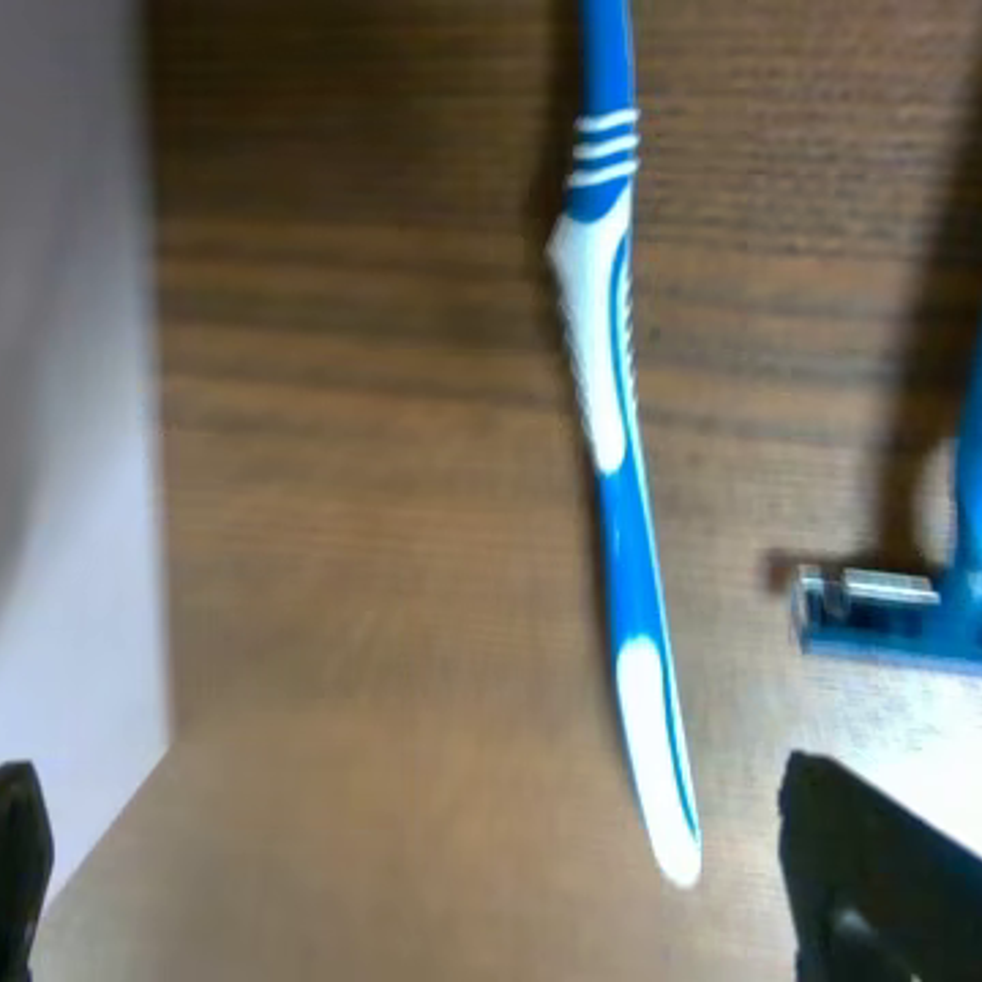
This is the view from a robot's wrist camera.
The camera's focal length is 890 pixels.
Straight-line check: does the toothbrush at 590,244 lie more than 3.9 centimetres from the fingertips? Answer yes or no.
yes
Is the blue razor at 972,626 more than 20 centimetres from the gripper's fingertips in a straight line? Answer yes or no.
no
